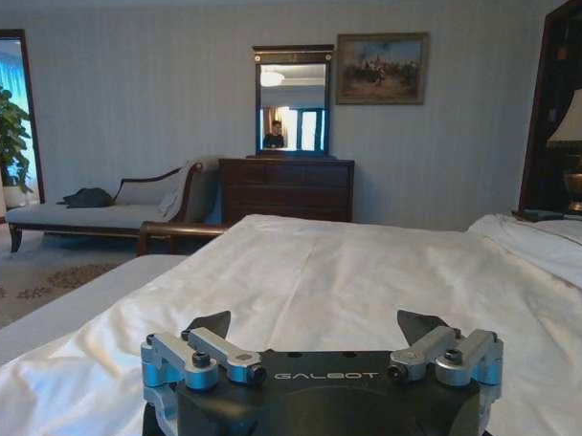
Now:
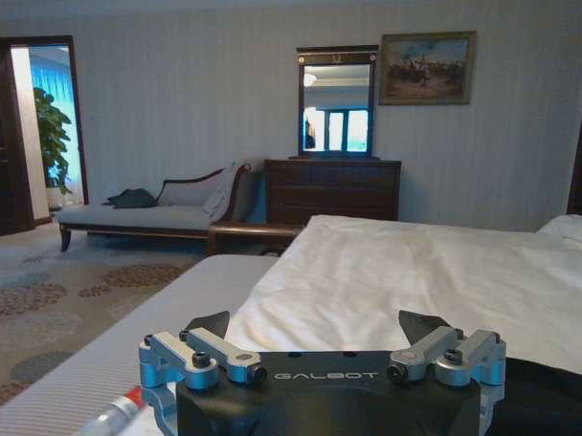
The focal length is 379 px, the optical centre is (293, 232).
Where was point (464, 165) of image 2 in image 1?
[420, 165]
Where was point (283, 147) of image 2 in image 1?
[242, 147]
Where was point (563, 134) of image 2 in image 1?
[514, 135]
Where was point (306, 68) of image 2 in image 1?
[263, 67]
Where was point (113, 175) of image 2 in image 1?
[70, 174]
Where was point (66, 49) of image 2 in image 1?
[18, 43]
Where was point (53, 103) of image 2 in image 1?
[11, 99]
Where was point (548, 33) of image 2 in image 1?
[498, 36]
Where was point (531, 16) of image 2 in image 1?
[482, 19]
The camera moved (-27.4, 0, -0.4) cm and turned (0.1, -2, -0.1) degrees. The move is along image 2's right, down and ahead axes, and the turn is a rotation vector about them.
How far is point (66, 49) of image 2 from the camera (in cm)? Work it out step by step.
Match in image 1: (18, 43)
Lens distortion: small
With the camera's turn undone = (18, 43) rotated by (-0.1, 2, 0.1) degrees = (38, 48)
Shift in x = 38 − 66 = -28 px
Pixels from centre = 38 − 293 = -255 px
Depth = (focal length × move right − pixels from centre × move ahead) / shift = (379 × (-27.4) − (-255) × (-0.4)) / (-28) = (-10384.6 − 102) / (-28) = -10486.6 / (-28) = 374.5 cm
